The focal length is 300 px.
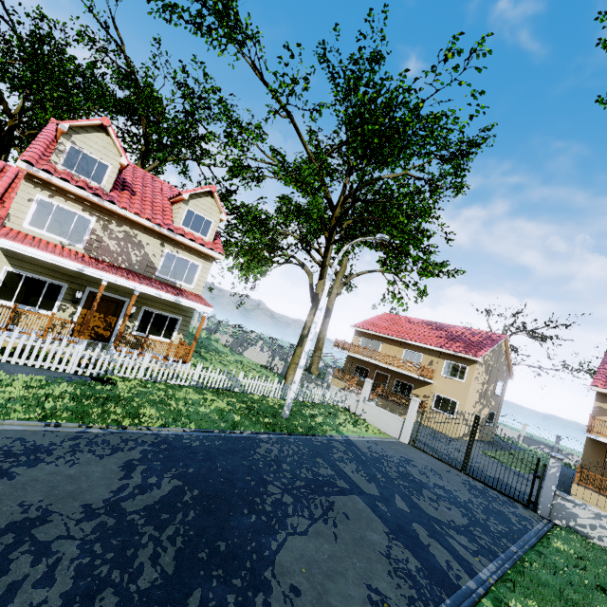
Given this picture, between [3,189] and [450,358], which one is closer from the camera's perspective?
[3,189]

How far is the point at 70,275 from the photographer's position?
12.7m

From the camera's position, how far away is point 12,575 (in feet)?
11.8

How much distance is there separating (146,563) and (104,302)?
12166 millimetres

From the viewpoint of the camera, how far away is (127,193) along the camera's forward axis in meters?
14.1

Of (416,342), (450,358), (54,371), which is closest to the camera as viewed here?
(54,371)

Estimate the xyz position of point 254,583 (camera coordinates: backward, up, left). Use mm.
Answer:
(-4586, -4235, 738)

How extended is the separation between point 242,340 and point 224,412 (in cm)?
2053

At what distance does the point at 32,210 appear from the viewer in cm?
1173

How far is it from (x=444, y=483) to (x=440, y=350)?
1611 cm

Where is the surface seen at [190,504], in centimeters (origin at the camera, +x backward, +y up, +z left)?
(-587, -388, 219)

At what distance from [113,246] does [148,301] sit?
9.51 feet

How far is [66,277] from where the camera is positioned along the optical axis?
1266 centimetres

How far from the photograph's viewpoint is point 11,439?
603cm

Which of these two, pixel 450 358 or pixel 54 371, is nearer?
pixel 54 371

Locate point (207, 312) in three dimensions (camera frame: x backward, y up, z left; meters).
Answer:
(-14.74, -0.44, 4.68)

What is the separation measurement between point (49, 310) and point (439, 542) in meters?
15.8

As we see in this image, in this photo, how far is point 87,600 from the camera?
3.58 metres

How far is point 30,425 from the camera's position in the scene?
6738mm

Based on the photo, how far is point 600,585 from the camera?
812cm

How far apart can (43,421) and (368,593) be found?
7.59 metres

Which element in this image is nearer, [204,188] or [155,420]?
[155,420]

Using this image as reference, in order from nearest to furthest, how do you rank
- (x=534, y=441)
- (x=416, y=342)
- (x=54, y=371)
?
(x=54, y=371), (x=416, y=342), (x=534, y=441)
